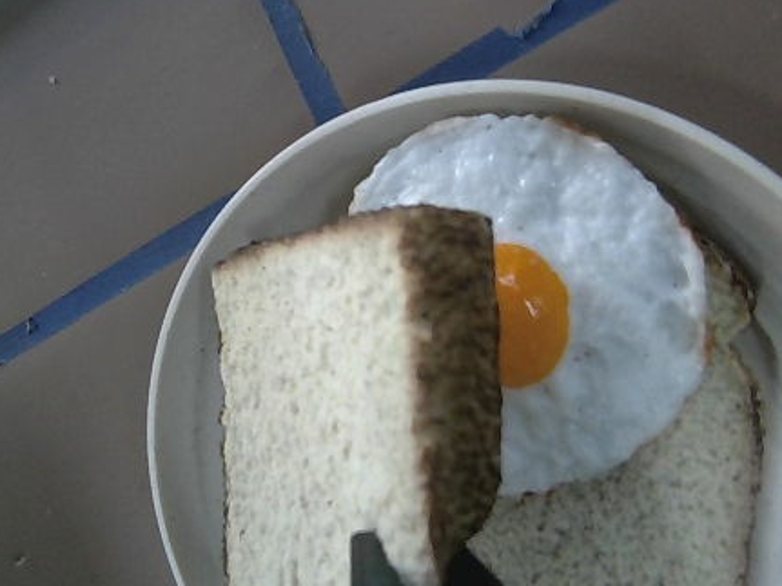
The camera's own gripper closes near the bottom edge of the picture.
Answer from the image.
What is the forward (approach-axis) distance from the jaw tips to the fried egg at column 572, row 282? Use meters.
0.034 meters
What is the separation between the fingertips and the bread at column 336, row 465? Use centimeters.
2.8 centimeters
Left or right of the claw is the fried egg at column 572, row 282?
Right
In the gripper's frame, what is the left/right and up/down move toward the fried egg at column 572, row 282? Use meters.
Right: 0.036 meters; up: 0.054 meters
